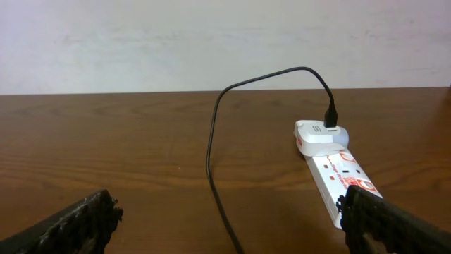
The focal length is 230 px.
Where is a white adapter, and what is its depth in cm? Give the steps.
Position in the image: (321, 141)
Edges: (313, 177), (352, 156)
Span in pixels = √((352 - 313)² + (177 - 156)²) = 44 px
Actual span ≈ 6.5 cm
Depth = focal length · actual span / span in pixels = 230 · 6.5 / 44 = 34.0 cm
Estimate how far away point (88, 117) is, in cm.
52.5
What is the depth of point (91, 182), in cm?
34.4
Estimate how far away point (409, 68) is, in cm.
56.8
